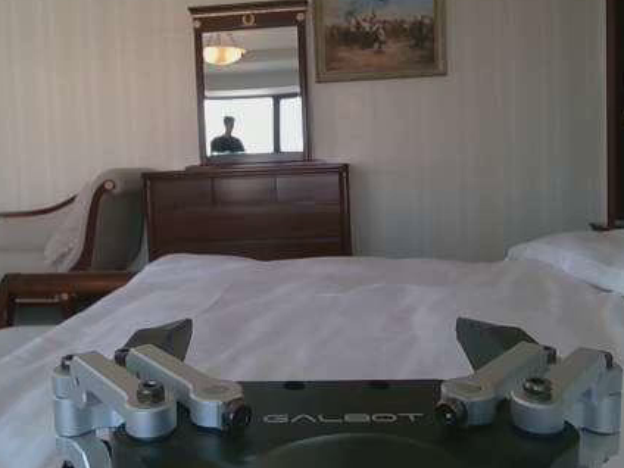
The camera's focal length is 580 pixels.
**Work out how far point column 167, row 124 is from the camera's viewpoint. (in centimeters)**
356.0 cm.

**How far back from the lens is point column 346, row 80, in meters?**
3.451 m.

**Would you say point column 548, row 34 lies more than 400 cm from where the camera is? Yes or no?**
No.

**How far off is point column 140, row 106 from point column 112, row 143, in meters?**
0.295 m.

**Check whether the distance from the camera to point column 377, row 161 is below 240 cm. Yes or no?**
No.

